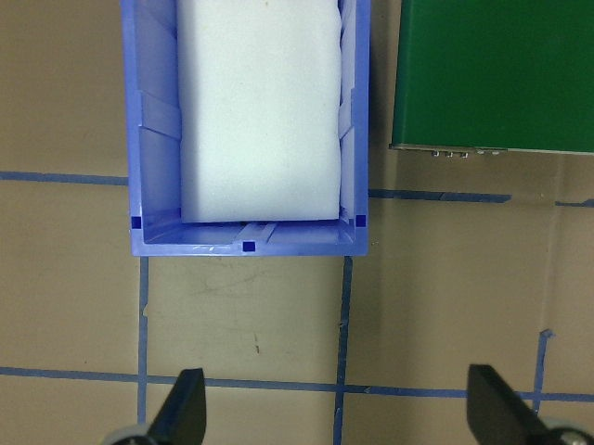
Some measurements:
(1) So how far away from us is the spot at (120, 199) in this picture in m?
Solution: 0.50 m.
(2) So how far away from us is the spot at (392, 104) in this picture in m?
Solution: 0.48 m.
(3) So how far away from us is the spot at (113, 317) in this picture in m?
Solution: 0.51 m.
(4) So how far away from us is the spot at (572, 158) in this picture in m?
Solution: 0.49 m.
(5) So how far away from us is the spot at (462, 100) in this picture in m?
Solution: 0.42 m.
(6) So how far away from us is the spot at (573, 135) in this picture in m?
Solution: 0.42 m.
